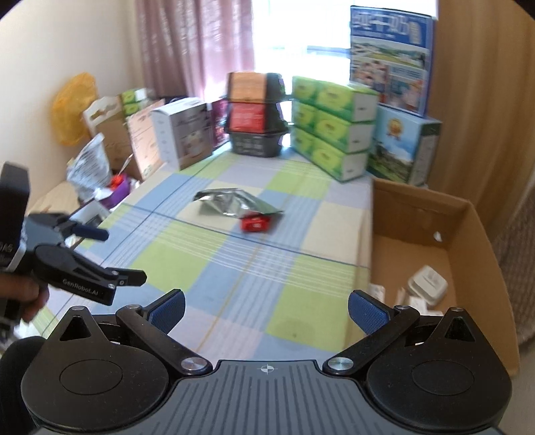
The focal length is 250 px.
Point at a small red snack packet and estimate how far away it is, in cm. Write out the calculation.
Position in the image: (255, 224)
Edges: (240, 224), (269, 223)
Apparent size = √((269 - 240)² + (224 - 223)²) = 29 px
Physical size ≈ 5.8 cm
Depth = focal length · physical size / apparent size = 250 · 5.8 / 29 = 50.0 cm
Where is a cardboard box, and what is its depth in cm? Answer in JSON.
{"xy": [405, 139], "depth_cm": 51.2}
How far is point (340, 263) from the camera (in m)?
0.435
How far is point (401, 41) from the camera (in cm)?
40.2
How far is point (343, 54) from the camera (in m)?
1.297
